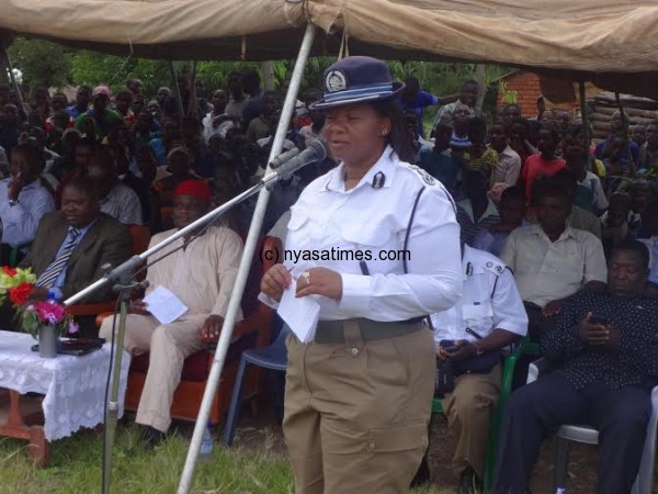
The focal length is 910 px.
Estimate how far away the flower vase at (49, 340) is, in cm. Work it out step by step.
Edge pixels: (48, 323), (48, 358)
Actual size across the view ≈ 16.9 cm
Apparent size = 358 − 323 = 35 px
Depth = focal length × actual size ÷ apparent size = 910 × 16.9 ÷ 35 = 439.4 cm
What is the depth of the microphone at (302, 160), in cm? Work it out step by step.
Edge pixels: (272, 170), (325, 145)
Actual size across the view ≈ 19.5 cm
Apparent size = √((325 − 272)² + (170 − 145)²) = 59 px
Depth = focal length × actual size ÷ apparent size = 910 × 19.5 ÷ 59 = 300.8 cm
